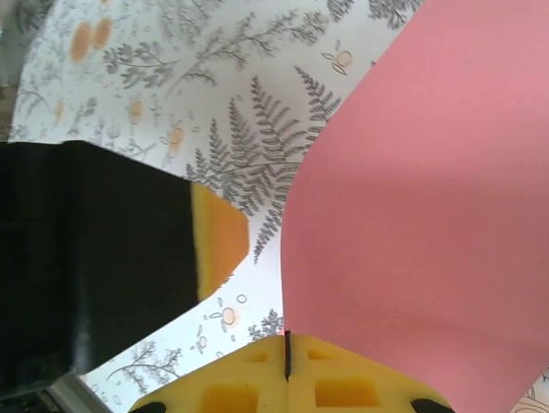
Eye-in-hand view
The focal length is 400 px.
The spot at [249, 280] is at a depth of 209 millimetres.
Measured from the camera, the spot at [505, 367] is 131 millimetres away.
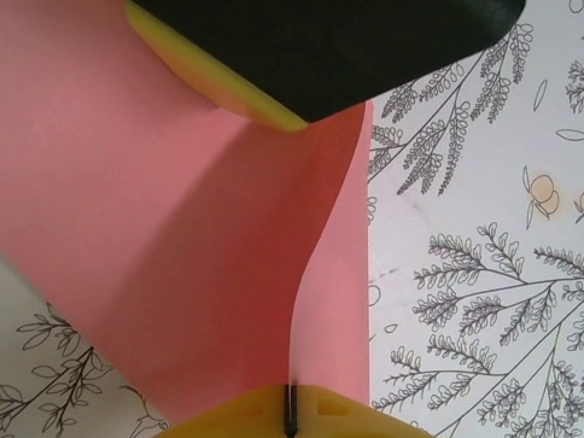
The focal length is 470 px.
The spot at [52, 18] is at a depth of 102 millimetres.
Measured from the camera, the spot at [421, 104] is 136 millimetres away.
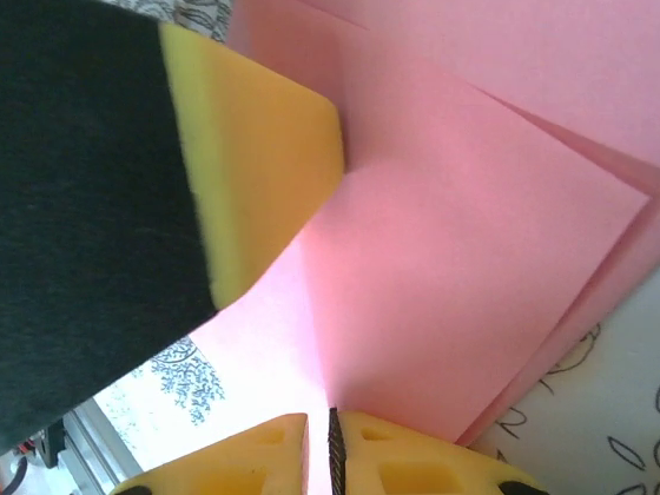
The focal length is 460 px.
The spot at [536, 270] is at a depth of 68 millimetres.
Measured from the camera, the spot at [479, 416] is 80 millimetres away.
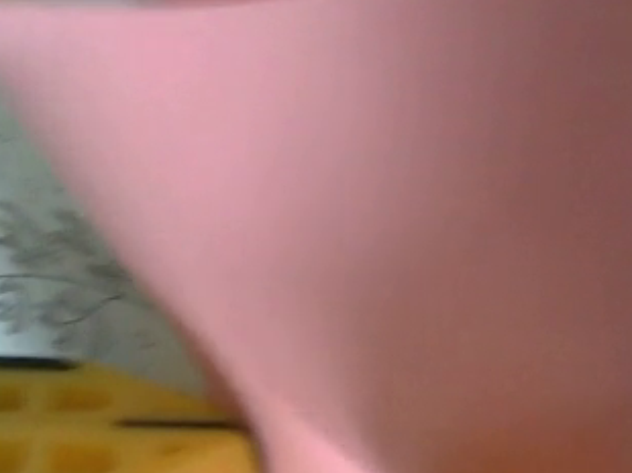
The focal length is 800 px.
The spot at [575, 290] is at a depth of 82 millimetres.
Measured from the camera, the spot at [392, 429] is 109 millimetres away.
